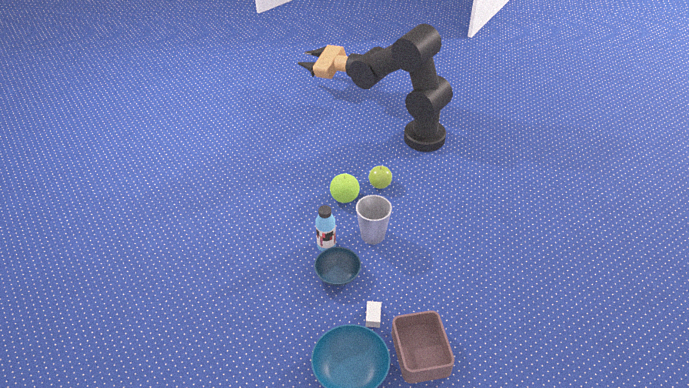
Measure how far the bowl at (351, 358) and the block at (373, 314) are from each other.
~0.11m
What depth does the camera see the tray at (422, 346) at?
~1.16m
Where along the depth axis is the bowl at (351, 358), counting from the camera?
~1.14m
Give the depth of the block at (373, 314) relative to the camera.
~1.19m
